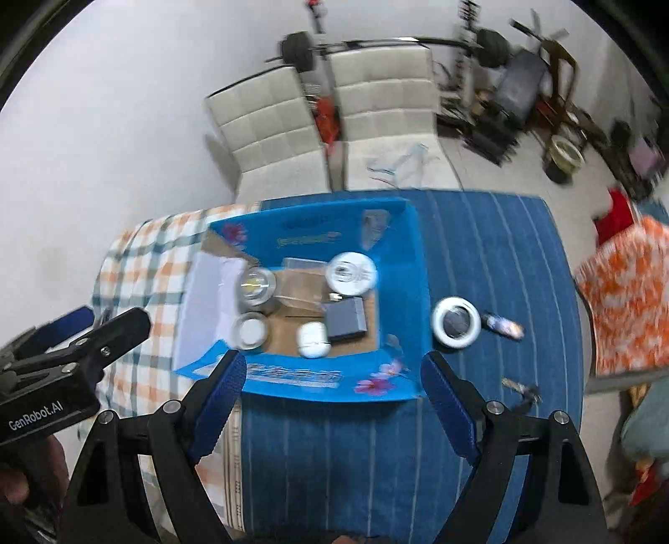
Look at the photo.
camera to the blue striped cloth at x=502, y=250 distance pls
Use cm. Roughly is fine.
~38 cm
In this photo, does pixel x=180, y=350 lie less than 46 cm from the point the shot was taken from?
Yes
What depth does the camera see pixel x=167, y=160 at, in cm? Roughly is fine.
~78 cm
